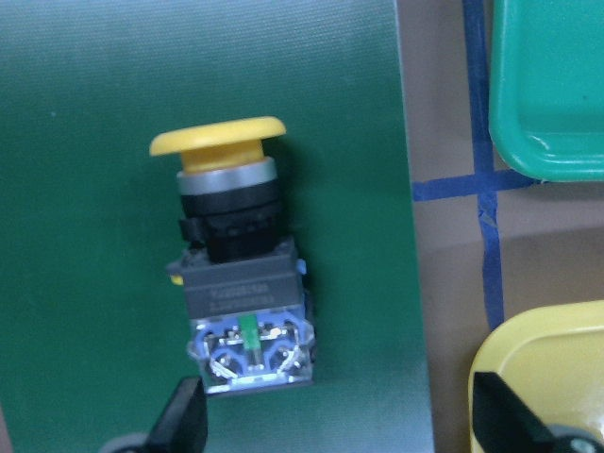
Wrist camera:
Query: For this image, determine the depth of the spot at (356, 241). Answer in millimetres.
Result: 147 millimetres
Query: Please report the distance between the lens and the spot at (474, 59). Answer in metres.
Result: 0.205 metres
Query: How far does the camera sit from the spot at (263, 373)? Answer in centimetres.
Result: 12.8 centimetres
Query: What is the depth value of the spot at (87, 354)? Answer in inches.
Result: 5.9 inches
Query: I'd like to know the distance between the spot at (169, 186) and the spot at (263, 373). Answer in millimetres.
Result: 66 millimetres
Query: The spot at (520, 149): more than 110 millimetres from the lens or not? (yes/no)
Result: yes
